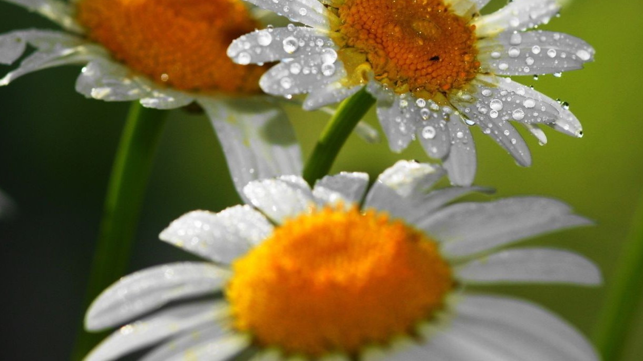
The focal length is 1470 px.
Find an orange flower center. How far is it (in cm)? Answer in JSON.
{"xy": [170, 29], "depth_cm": 12.5}
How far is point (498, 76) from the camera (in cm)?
11.1
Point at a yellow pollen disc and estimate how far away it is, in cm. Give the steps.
Location: (336, 282)
Edges: (226, 298), (448, 266)
Size in pixels = √((448 − 226)² + (298 − 266)²) = 224 px
Physical size ≈ 1.6 cm
Depth = focal length × physical size / size in pixels = 1470 × 1.6 / 224 = 10.5 cm
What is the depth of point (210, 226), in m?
0.104
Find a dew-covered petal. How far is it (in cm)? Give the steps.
Location: (498, 223)
Edges: (425, 229), (587, 219)
Size in pixels = √((587 − 425)² + (229 − 219)²) = 162 px
Physical size ≈ 1.2 cm
Depth = focal length × physical size / size in pixels = 1470 × 1.2 / 162 = 10.9 cm
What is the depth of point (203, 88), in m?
0.124
